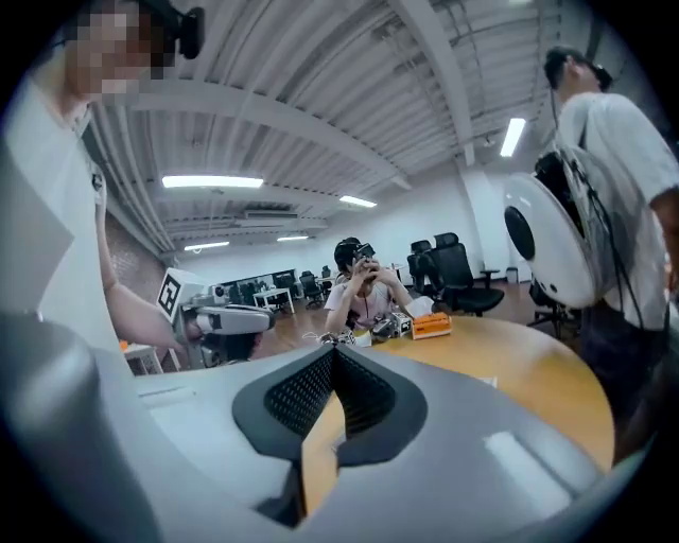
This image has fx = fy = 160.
camera-to-point at x=402, y=178 distance: 337 centimetres
depth to the point at x=418, y=184: 350 centimetres
the point at x=274, y=167–the point at x=214, y=213 distance: 226 centimetres
the point at x=480, y=256 camera depth: 282 centimetres
